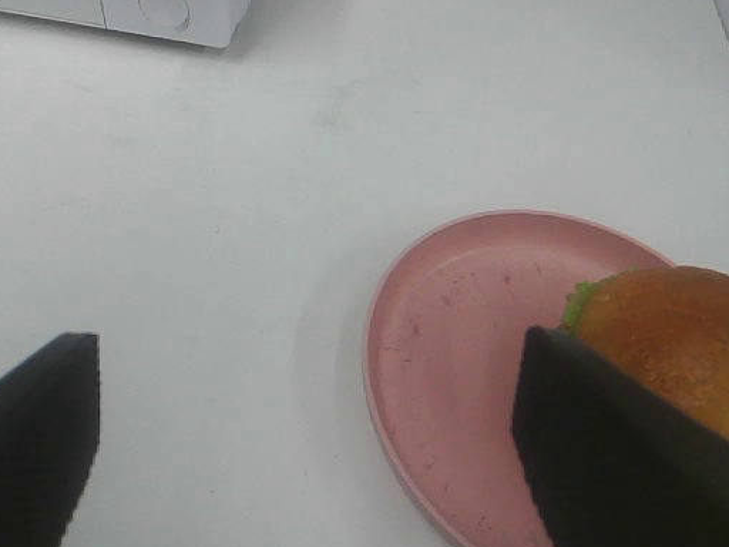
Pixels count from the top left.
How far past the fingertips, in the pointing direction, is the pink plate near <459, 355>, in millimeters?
227 millimeters.
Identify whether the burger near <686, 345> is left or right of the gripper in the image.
Right.
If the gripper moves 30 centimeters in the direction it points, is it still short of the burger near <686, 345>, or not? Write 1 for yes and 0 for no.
0
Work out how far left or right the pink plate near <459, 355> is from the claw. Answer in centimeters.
Right: 8.6 centimeters.
